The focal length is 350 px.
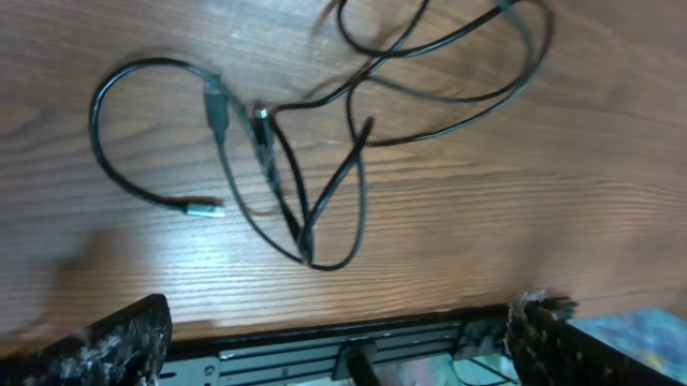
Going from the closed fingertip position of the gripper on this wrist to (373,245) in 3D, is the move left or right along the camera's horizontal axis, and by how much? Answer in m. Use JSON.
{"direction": "right", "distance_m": 0.030}

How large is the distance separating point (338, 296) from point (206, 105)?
0.773 feet

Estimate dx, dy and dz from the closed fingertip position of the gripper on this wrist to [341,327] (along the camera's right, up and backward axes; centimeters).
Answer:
(-0.2, -11.7, -29.7)

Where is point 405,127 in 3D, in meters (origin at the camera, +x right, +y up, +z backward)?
(0.056, 0.062, -0.322)

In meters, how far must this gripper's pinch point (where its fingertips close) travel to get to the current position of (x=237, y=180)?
0.212

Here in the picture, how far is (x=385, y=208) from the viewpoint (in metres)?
0.352

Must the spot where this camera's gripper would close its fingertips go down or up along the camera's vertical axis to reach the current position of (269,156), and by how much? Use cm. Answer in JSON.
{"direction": "up", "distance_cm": 6.5}

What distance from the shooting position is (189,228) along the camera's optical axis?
284 millimetres

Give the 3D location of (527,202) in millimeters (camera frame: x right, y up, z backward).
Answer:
(228, -10, -433)

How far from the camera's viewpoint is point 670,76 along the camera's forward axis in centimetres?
43.8

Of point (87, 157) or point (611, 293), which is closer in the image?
point (87, 157)

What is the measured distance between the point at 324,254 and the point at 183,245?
13.0 cm

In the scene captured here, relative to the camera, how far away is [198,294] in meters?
0.312

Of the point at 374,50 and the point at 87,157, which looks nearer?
the point at 87,157

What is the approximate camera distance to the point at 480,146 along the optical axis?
1.202 feet

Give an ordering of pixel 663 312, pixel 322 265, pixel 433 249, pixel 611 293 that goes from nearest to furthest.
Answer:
pixel 322 265
pixel 433 249
pixel 611 293
pixel 663 312

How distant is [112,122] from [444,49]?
0.267 metres

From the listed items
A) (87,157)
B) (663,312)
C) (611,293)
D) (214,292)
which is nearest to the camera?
(87,157)

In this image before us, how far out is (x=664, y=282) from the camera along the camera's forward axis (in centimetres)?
70.0

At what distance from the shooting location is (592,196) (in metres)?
0.481

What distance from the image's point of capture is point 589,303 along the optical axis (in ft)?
2.016

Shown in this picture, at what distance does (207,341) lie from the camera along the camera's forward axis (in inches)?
13.27

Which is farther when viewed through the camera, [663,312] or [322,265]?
[663,312]

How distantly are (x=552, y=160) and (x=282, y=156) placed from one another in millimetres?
328

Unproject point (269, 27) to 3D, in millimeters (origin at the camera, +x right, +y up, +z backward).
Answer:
(-53, 118, -246)

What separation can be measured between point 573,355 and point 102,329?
0.096m

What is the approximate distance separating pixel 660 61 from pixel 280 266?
20.02 inches
